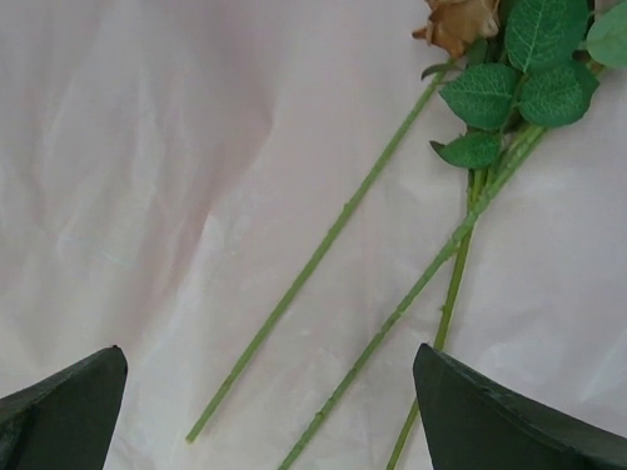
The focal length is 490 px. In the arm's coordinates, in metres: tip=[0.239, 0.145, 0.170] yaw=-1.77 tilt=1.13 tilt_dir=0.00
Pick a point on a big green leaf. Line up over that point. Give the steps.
Big green leaf: pixel (547, 24)
Where the gripper would land: (376, 379)
Gap right in the picture ≈ 0.103 m
Gap up in the picture ≈ 0.170 m
Picture right, in the arm's axes = (cos(yaw), sin(yaw)) = (cos(-1.77), sin(-1.77)) = (-0.198, -0.980)
Picture up, in the arm's axes = (-sin(yaw), cos(yaw)) = (0.980, -0.198)
Move = gap right × picture right + gap up × picture up = 0.103 × (-0.198, -0.980) + 0.170 × (0.980, -0.198) = (0.146, -0.135) m
New position = tip + move = (0.239, 0.145) + (0.146, -0.135) = (0.385, 0.010) m
Length of the move = √(0.146² + (-0.135)²) = 0.199 m
Lined up to begin with (within 0.02 m)? 0.199 ≥ 0.02, so no
